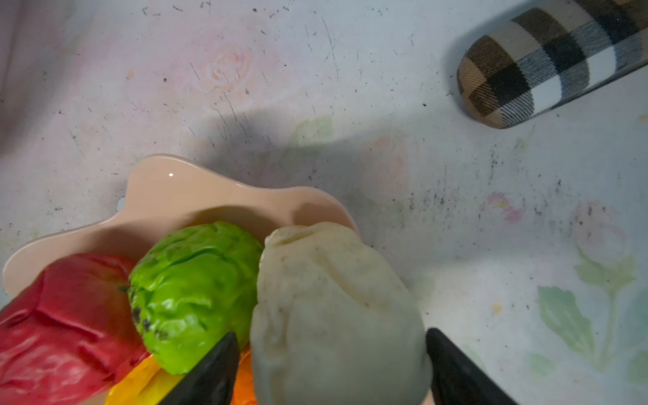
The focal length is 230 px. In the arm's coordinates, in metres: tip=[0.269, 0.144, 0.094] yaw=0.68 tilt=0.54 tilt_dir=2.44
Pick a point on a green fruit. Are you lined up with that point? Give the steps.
Green fruit: pixel (192, 291)
Where the gripper would land: (339, 286)
Offset right in the picture ≈ -0.061 m
Offset up in the picture ≈ 0.016 m (measured in the arm's xy plane; from this camera angle, the point appears below the landing spot)
Picture right, in the arm's axes = (cos(yaw), sin(yaw)) = (cos(0.68), sin(0.68)) = (0.778, 0.629)
Picture up, in the arm's axes = (-sin(yaw), cos(yaw)) = (-0.629, 0.778)
Move = offset right × picture right + offset up × picture up = -0.061 × (0.778, 0.629) + 0.016 × (-0.629, 0.778) = (-0.058, -0.026) m
New position = tip + move = (0.269, 0.144) + (-0.058, -0.026) = (0.211, 0.118) m
Length of the move = √((-0.058)² + (-0.026)²) = 0.064 m
Lined up (within 0.02 m)? 0.064 ≥ 0.02, so no
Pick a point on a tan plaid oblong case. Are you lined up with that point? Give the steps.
Tan plaid oblong case: pixel (568, 47)
Where the gripper would land: (339, 286)
Offset right in the picture ≈ 0.138 m
Offset up in the picture ≈ 0.144 m
Picture right, in the arm's axes = (cos(yaw), sin(yaw)) = (cos(0.68), sin(0.68)) = (0.778, 0.629)
Picture up, in the arm's axes = (-sin(yaw), cos(yaw)) = (-0.629, 0.778)
Move = offset right × picture right + offset up × picture up = 0.138 × (0.778, 0.629) + 0.144 × (-0.629, 0.778) = (0.017, 0.199) m
New position = tip + move = (0.269, 0.144) + (0.017, 0.199) = (0.286, 0.343) m
Length of the move = √(0.017² + 0.199²) = 0.200 m
Lined up (within 0.02 m)? 0.200 ≥ 0.02, so no
